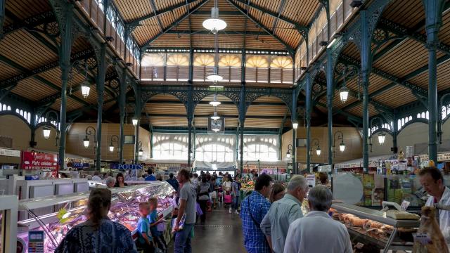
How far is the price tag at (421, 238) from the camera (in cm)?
322.7
